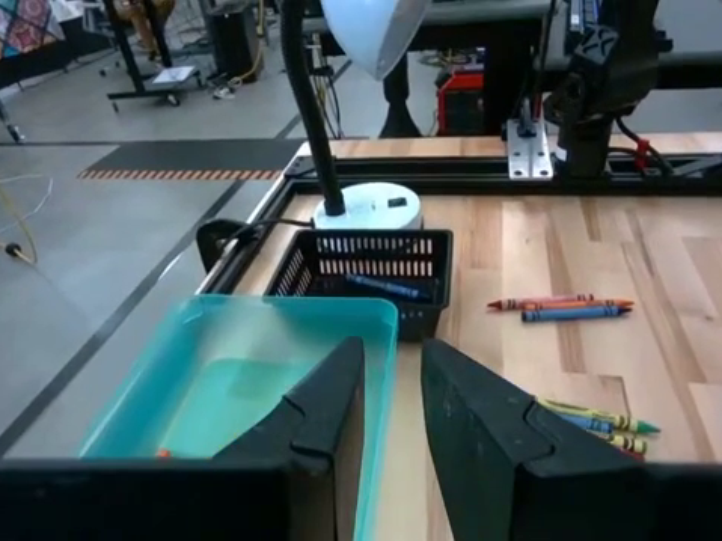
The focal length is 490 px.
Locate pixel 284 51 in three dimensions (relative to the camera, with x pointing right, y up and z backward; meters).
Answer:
(-0.074, 0.208, -0.464)

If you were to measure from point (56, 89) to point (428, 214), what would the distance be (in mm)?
5429

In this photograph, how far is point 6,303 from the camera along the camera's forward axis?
2026 mm

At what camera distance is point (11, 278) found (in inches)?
85.55

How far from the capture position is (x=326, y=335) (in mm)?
405

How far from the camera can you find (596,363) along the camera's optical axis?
1.261ft

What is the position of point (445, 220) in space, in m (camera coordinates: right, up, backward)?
(0.098, 0.058, -0.574)

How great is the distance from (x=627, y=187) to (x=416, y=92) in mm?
2701

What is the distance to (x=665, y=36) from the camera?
82.4 centimetres

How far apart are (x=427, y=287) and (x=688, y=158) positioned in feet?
1.21

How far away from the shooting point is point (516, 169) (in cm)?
60.7

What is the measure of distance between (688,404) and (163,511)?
0.40 metres

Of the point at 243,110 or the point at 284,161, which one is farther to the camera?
the point at 243,110

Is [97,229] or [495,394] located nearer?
[495,394]

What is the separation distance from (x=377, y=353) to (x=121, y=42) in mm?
4402

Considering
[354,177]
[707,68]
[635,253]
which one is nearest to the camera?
[635,253]

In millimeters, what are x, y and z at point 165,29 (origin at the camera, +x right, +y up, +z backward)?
(-1845, 2268, -4532)

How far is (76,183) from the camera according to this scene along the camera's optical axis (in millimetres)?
2942

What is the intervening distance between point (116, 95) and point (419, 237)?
4.49 m

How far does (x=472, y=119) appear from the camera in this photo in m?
2.58

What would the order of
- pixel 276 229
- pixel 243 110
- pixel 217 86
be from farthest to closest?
pixel 217 86 > pixel 243 110 > pixel 276 229

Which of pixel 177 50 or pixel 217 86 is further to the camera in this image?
pixel 177 50

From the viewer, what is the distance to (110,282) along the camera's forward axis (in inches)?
81.13
